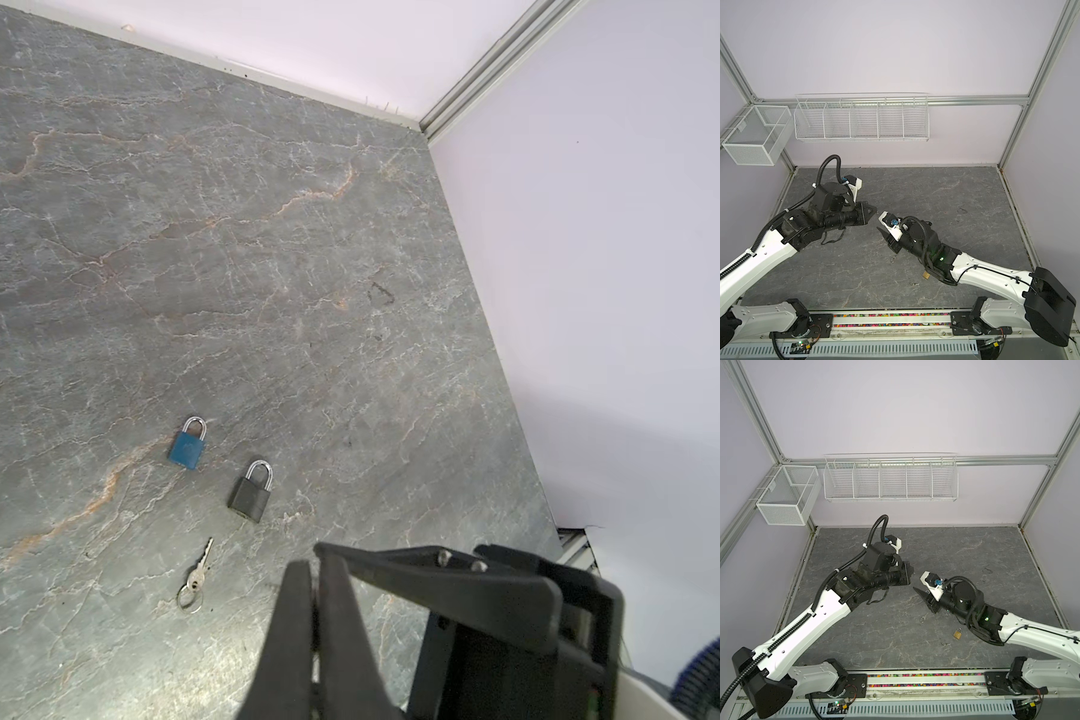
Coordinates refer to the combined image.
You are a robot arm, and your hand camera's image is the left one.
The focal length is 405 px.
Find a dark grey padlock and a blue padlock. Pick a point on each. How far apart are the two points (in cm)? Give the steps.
Dark grey padlock: at (250, 493), depth: about 37.2 cm
Blue padlock: at (187, 443), depth: about 35.4 cm
Gap across the image: about 7.0 cm
Depth gap = 37.2 - 35.4 = 1.8 cm
Distance = sqrt(gap across the image^2 + depth gap^2) = sqrt(7.0^2 + 1.8^2) = 7.2 cm
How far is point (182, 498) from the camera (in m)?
0.349
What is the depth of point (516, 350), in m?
0.683
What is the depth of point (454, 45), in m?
0.633
